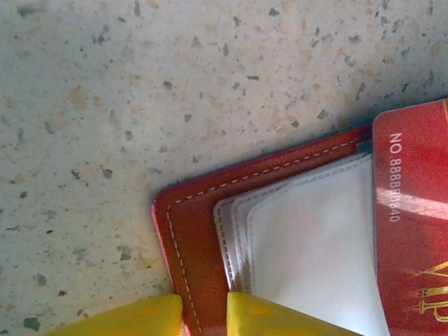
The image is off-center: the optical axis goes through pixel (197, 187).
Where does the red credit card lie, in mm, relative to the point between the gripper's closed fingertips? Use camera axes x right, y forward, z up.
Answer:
(55, -10, 46)
